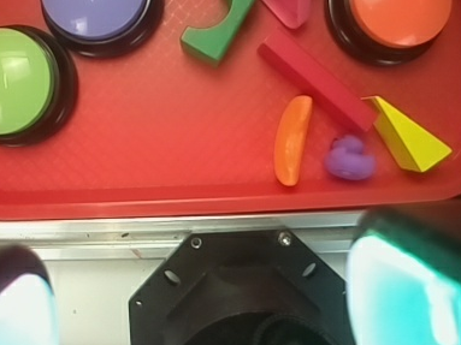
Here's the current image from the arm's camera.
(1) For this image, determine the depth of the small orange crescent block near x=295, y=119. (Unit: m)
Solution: ~0.271 m
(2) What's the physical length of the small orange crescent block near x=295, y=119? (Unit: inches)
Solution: ~2.4 in
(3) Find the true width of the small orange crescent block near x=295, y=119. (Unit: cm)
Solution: ~2.0 cm
